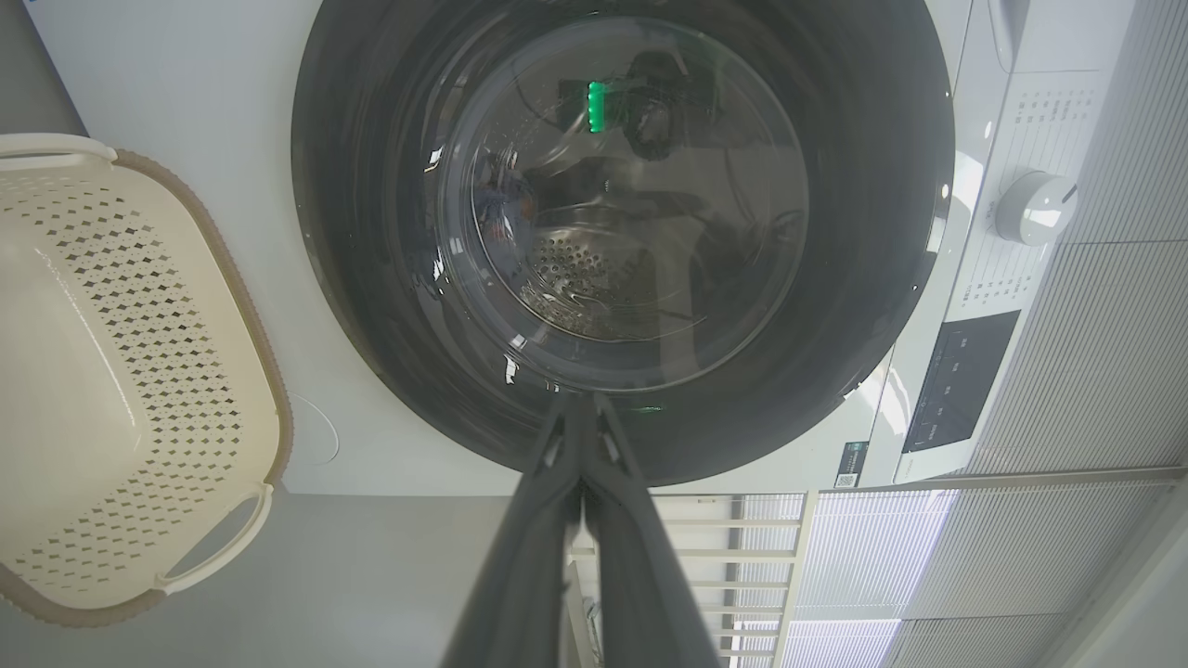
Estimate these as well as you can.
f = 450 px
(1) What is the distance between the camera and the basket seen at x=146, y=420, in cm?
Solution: 39.5 centimetres.
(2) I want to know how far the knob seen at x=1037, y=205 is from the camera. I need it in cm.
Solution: 31.7 centimetres.
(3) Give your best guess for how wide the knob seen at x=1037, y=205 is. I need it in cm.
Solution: 5.1 centimetres.
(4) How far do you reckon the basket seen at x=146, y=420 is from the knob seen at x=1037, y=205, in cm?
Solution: 76.0 centimetres.
